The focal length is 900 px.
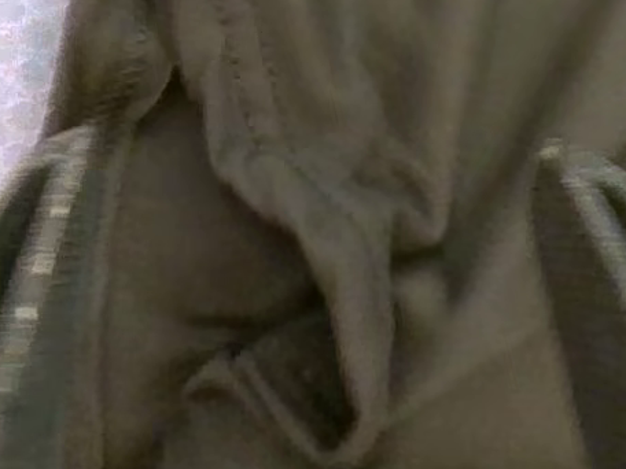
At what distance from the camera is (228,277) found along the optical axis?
0.188 m

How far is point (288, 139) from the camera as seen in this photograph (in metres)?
0.188

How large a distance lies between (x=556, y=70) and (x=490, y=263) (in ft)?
0.147

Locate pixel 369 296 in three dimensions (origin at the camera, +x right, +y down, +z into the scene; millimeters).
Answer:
(11, 13, 192)

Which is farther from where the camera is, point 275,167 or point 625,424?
point 275,167

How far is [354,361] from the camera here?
0.191 metres

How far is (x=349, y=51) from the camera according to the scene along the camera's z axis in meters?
0.191

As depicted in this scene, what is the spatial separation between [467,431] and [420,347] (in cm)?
2.2

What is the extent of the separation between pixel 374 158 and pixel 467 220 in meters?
0.024

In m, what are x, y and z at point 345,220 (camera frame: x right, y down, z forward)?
(0.006, -0.003, 0.190)

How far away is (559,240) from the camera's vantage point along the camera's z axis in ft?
0.379

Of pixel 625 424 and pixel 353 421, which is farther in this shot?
pixel 353 421

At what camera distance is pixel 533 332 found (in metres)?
0.199

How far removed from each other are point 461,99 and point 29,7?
0.095 metres

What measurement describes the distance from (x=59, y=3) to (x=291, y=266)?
0.075 metres

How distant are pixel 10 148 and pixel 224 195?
0.155 ft

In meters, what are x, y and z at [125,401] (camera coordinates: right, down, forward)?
(-0.040, 0.035, 0.189)

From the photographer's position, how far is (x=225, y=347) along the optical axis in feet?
0.626

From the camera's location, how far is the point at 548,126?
0.198 metres

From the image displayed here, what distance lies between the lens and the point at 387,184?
0.191 meters
